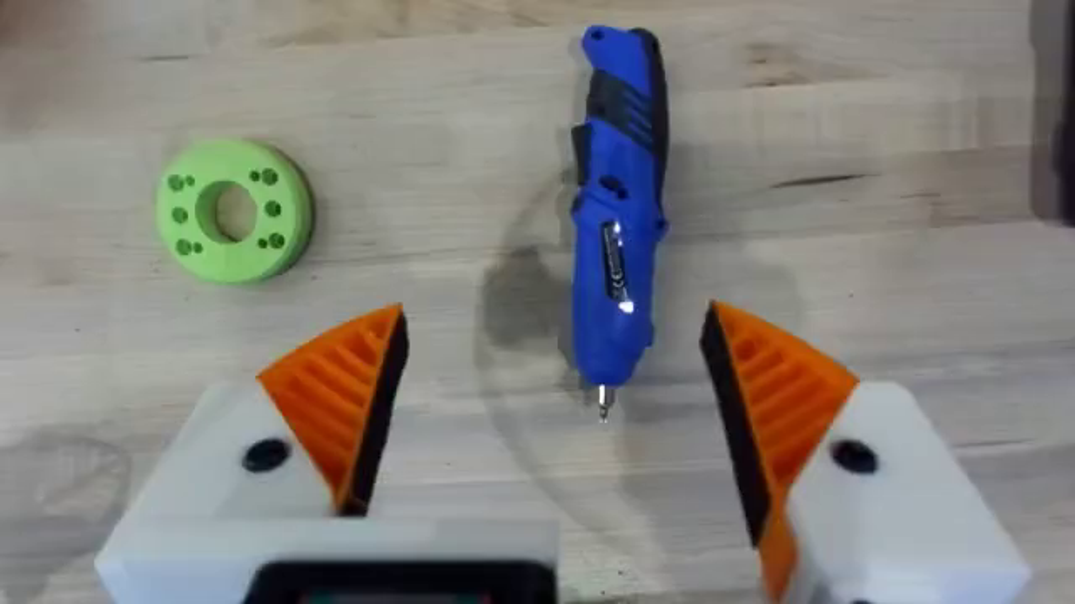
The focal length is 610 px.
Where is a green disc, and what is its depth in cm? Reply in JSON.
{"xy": [219, 165], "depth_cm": 36.5}
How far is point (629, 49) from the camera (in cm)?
33.6
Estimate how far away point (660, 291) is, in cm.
38.4
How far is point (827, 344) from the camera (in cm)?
38.5
